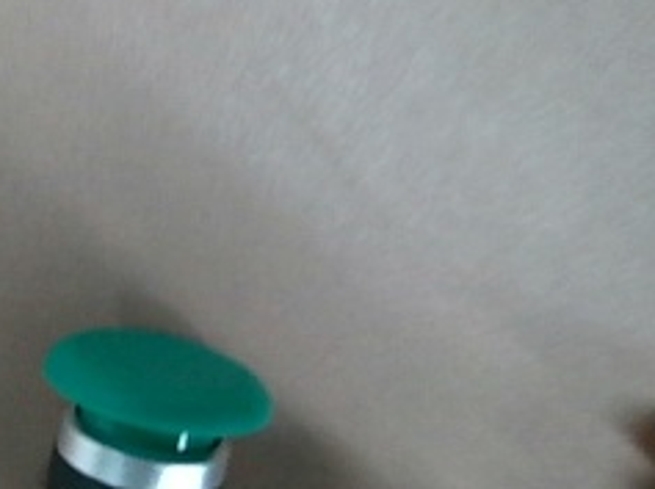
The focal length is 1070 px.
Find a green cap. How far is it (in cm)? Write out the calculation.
Location: (156, 393)
Edge pixels: (45, 373), (270, 418)
Apparent span = √((270 - 45)² + (418 - 373)²) = 229 px
Physical span ≈ 3.8 cm
Depth = focal length · physical span / apparent span = 1070 · 3.8 / 229 = 17.8 cm
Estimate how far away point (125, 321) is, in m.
0.20
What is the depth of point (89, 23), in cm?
19.6
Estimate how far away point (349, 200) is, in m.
0.20
